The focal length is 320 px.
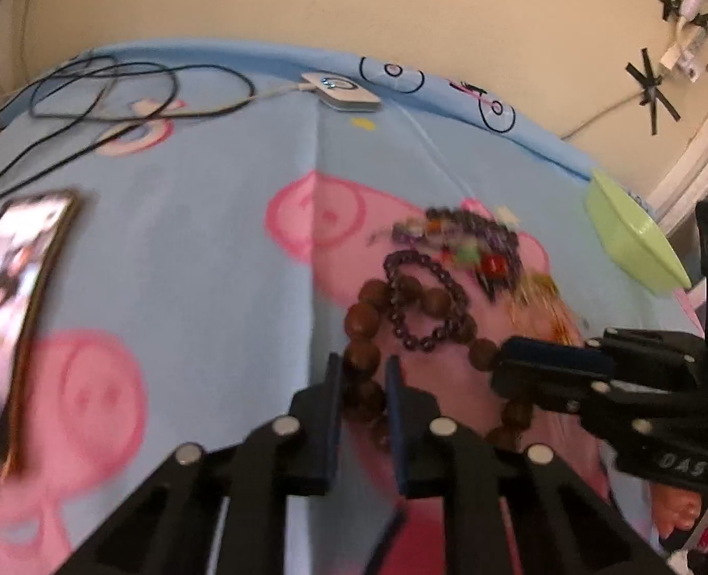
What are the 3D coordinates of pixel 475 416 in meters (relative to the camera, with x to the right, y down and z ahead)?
(0.053, 0.057, 0.126)

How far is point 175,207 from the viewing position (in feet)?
0.491

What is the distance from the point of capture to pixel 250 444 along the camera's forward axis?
6.9 centimetres

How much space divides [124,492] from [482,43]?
1.688 feet

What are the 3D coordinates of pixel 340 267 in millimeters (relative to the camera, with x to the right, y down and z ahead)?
(-6, -10, 156)

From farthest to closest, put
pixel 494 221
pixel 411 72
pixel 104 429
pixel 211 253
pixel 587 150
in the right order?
pixel 587 150 > pixel 411 72 > pixel 494 221 > pixel 211 253 > pixel 104 429

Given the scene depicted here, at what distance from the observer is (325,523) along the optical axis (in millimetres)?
88

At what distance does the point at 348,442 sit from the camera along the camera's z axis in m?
0.108

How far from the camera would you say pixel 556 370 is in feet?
0.343

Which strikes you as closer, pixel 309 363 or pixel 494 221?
pixel 309 363

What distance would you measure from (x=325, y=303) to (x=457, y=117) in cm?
33.9

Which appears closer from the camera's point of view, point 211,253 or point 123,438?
point 123,438

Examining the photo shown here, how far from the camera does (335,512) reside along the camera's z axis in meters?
0.091

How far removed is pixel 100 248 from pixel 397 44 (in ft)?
1.252

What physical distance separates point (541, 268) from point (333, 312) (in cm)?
16.7

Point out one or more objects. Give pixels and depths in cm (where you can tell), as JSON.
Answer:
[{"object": "phone", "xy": [1, 316]}, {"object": "light green bowl", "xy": [632, 234], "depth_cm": 24.0}, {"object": "dark purple bead bracelet", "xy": [428, 301]}, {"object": "white charger", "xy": [342, 92], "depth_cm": 28.4}]

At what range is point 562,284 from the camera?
207 mm

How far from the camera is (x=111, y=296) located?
11.1 centimetres
